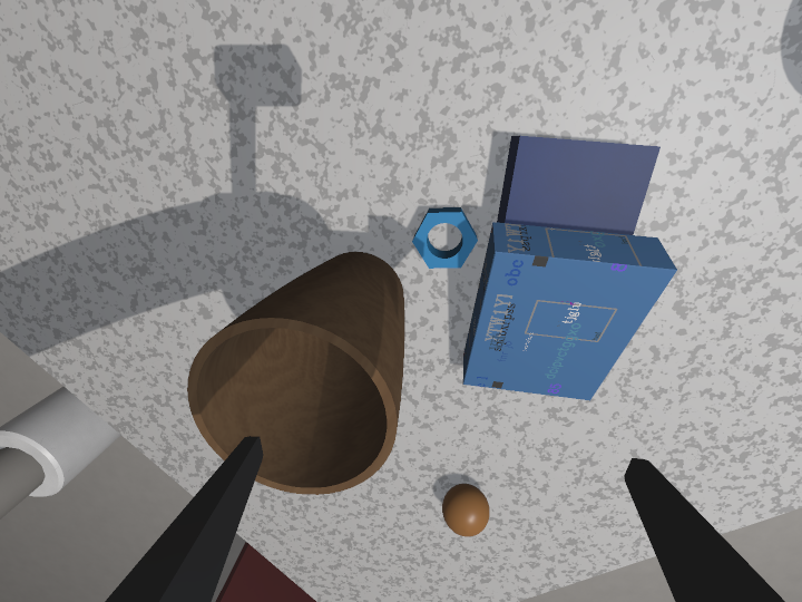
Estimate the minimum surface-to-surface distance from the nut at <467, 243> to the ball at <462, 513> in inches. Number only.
8

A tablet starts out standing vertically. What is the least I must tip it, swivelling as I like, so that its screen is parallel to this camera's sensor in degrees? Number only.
67

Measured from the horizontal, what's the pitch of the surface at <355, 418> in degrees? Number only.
86

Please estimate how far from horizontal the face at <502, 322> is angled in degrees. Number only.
21

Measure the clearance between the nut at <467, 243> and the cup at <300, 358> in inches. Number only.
1

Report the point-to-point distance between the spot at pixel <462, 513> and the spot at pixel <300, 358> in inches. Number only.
8

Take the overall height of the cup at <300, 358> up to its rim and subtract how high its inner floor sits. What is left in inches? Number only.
5

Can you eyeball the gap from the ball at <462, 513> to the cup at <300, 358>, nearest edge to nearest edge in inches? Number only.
6

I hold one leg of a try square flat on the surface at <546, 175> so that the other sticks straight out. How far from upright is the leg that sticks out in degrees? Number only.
0

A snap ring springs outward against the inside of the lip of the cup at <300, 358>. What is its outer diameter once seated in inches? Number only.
3

